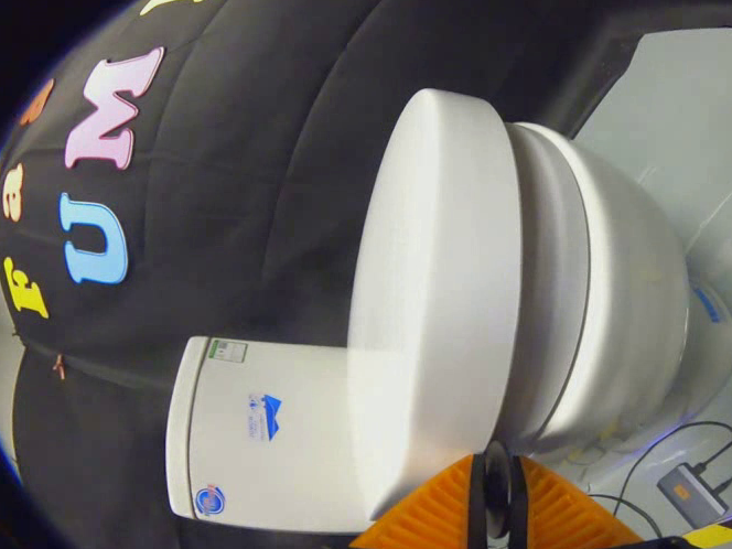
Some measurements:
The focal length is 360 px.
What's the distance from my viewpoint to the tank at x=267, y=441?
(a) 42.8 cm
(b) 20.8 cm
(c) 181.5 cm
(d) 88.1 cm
a

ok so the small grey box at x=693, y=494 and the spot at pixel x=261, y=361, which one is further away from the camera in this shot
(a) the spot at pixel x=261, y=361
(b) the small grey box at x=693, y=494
a

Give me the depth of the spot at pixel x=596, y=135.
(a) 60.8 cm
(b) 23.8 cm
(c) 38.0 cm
a

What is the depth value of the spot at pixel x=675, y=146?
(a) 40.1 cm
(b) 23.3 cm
a

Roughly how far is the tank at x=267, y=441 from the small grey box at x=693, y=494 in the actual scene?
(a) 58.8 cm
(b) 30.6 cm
a

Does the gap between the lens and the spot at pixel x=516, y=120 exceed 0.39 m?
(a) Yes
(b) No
a

